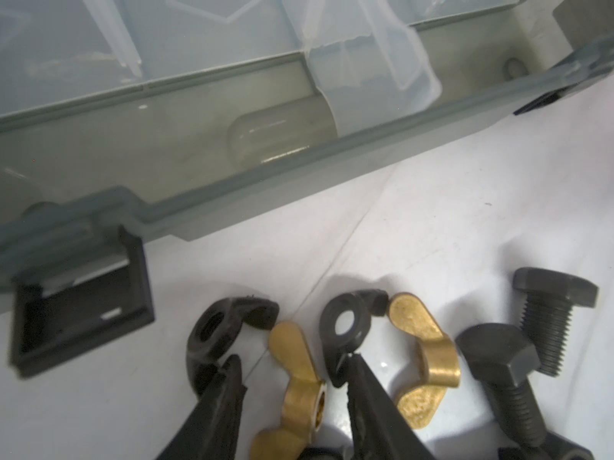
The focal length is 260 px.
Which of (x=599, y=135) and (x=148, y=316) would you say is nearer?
(x=148, y=316)

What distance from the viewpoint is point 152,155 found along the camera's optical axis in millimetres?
102

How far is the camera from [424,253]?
124 millimetres

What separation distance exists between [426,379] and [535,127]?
14.5 centimetres

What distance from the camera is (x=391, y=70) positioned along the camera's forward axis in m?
0.074

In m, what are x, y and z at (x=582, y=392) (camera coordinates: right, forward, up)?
(0.132, 0.131, -0.073)

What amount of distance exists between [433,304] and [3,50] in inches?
6.85

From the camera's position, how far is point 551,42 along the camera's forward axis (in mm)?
151

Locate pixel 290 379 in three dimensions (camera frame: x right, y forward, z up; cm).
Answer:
(-0.6, 9.6, -5.1)

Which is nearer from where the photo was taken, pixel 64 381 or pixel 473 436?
pixel 64 381

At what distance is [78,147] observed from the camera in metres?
0.096

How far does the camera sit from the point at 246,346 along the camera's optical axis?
0.101 meters

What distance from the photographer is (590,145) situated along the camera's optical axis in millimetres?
158

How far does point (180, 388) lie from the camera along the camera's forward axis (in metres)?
0.094

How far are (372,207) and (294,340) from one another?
6.4 centimetres

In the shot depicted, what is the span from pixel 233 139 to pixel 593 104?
0.218m

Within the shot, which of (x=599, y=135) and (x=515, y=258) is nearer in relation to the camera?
(x=515, y=258)

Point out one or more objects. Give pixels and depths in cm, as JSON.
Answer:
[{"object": "black wing nut", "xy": [219, 330], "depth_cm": 8.6}, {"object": "brass wing nut", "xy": [301, 382], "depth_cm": 9.4}]
